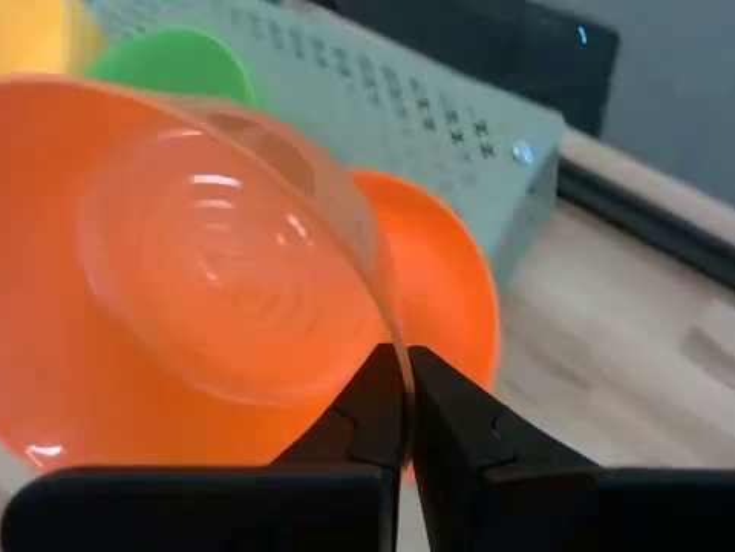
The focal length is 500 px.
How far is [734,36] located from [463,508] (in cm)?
41.7

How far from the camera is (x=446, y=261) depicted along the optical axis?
0.199m

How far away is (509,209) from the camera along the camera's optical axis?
0.223 m

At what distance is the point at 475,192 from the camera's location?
23.0 cm

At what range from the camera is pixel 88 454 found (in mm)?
137

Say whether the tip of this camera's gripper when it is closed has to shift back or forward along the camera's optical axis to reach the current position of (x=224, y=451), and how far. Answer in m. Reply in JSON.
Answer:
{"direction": "forward", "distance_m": 0.032}

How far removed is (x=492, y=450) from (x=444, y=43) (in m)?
0.425

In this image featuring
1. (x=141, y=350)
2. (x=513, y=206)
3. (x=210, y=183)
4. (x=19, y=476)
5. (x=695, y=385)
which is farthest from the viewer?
(x=19, y=476)

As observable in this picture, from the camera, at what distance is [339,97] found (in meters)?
0.263

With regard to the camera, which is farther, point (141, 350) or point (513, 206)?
point (513, 206)

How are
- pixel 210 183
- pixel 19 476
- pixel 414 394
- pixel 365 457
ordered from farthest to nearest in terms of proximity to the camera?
pixel 19 476, pixel 210 183, pixel 414 394, pixel 365 457

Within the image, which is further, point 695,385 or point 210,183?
point 695,385

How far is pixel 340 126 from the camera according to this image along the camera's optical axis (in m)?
0.259

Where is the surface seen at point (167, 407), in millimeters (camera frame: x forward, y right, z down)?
(147, -60, 39)

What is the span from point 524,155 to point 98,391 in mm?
192

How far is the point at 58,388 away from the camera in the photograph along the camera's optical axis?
140 mm

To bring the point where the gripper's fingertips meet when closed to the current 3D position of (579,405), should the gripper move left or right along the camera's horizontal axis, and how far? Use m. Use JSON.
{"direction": "right", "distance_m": 0.129}

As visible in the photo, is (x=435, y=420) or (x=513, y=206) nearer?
(x=435, y=420)

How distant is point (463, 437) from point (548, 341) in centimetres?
29.2

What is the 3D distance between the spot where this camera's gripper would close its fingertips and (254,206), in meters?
0.055

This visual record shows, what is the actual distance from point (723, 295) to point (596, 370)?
8.9 centimetres

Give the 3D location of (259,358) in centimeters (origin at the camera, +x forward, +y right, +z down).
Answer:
(14.6, -3.2, 2.4)

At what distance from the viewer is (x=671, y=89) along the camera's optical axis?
0.351 meters

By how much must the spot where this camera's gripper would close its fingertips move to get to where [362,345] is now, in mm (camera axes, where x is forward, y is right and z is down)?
(27, -10, 0)

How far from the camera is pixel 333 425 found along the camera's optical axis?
0.225ft

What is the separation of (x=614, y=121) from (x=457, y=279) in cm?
24.8

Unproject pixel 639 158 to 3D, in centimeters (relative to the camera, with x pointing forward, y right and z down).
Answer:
(34.2, 18.7, -8.0)
